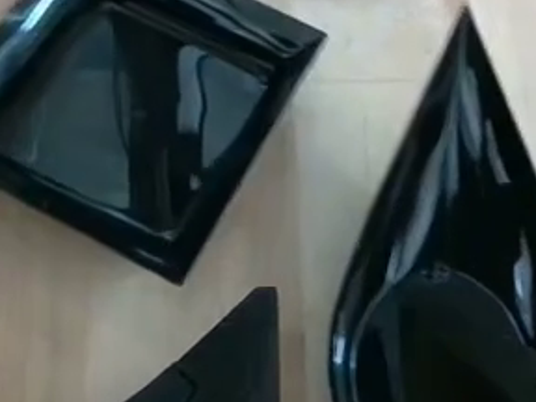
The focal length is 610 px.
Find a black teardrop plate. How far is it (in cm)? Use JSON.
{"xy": [460, 218], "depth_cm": 11.7}
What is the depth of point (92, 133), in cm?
12.9
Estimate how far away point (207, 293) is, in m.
0.126
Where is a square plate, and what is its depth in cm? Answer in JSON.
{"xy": [105, 114], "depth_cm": 13.0}
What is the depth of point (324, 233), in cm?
13.2
